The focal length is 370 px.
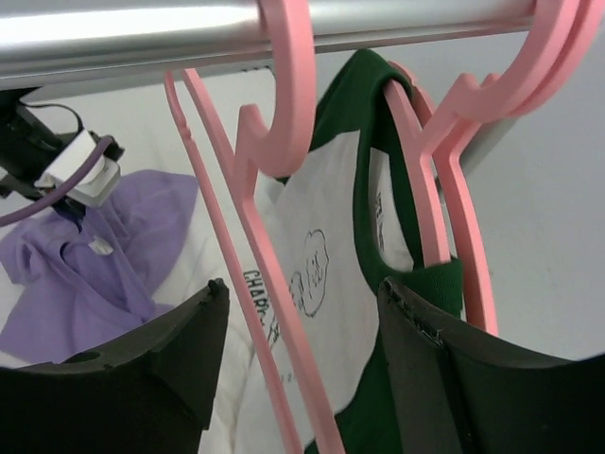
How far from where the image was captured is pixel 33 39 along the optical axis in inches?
3.32

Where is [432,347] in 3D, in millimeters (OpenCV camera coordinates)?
(29, 27, 86)

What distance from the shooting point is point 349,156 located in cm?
35.3

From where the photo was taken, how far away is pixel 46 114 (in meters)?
0.69

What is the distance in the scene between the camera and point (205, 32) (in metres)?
0.10

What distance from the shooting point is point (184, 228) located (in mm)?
625

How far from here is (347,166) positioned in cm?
35.2

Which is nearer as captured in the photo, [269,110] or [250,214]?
[250,214]

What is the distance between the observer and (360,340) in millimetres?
272

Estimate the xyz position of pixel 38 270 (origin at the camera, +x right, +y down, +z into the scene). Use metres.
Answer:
(-0.320, 0.049, 0.438)

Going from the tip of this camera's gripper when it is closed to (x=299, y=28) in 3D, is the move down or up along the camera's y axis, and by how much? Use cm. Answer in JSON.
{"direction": "up", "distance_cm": 7.4}

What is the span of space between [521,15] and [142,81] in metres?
0.80

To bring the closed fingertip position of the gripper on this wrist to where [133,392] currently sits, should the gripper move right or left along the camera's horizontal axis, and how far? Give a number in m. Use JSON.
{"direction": "left", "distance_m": 0.029}

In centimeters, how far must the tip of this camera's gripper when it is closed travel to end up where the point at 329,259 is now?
21.5

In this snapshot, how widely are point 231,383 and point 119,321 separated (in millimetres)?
173

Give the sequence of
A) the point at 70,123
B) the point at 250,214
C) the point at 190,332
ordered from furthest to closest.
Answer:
the point at 70,123
the point at 250,214
the point at 190,332

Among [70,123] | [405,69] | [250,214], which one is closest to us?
[250,214]

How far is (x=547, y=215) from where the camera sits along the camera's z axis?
0.44 m

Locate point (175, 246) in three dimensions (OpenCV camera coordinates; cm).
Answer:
(-21.4, 2.7, 60.2)

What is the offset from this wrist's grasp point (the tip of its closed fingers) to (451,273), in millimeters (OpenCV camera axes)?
(74, -1, 37)

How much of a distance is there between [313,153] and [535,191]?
27.4 centimetres

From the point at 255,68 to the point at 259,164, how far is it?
0.82 m

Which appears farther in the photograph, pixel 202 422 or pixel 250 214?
pixel 250 214

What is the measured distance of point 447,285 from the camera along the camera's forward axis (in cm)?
18.6

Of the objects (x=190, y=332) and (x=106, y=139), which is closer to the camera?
(x=190, y=332)

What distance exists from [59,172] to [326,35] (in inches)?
11.99

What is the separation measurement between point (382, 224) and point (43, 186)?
306 mm
